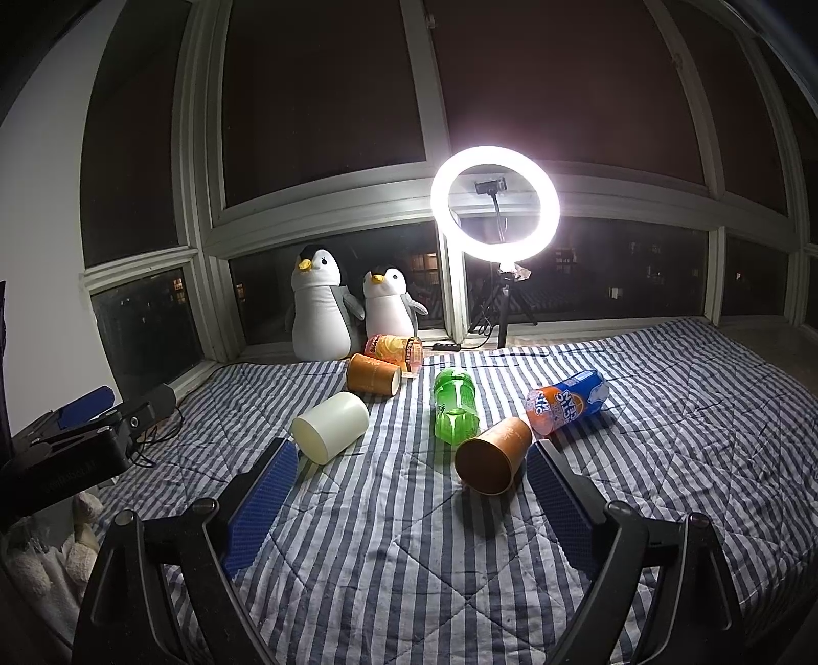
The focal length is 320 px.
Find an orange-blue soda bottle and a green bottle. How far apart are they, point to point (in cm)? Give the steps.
Orange-blue soda bottle: pixel (565, 402), depth ≈ 38.7 cm
Green bottle: pixel (454, 406), depth ≈ 40.8 cm
Offset in the image plane ≈ 15.0 cm
Depth offset = 40.8 − 38.7 = 2.1 cm
Distance = √(offset in the image plane² + depth offset²) = √(15.0² + 2.1²) = 15.1 cm
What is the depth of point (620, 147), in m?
0.57
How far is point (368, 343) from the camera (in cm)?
61.6
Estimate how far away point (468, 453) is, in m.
0.34
